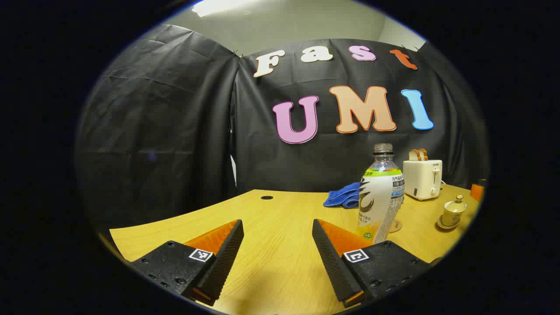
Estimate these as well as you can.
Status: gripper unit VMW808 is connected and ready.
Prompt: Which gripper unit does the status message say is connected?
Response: Unit VMW808

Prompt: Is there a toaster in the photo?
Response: Yes, there is a toaster on the right side.

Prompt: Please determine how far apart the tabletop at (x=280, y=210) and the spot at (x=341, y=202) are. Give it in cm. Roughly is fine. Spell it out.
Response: twenty-three centimetres

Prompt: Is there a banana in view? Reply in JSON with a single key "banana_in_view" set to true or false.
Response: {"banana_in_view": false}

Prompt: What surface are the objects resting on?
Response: A light wooden table

